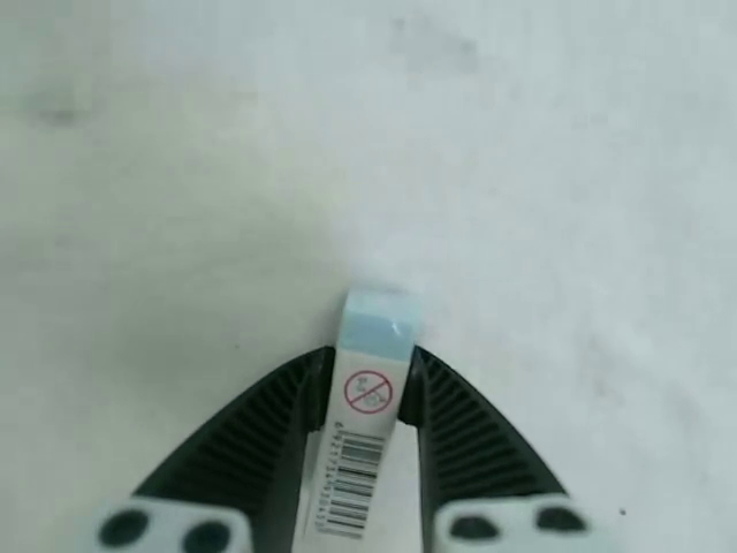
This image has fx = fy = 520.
Q1. Which object has the greater depth, pixel (x=464, y=406) or pixel (x=691, y=262)?
A1. pixel (x=691, y=262)

Q2. From the camera's viewpoint, is pixel (x=62, y=320) closer in than the eraser at pixel (x=374, y=322)? Yes or no?
A2. no

Q3. How far off is pixel (x=153, y=529) from whoever took this picture?
A3. 7.3 centimetres

Q4. Let me check the distance from the eraser at pixel (x=374, y=322) to pixel (x=586, y=331).
A4. 6.1 centimetres

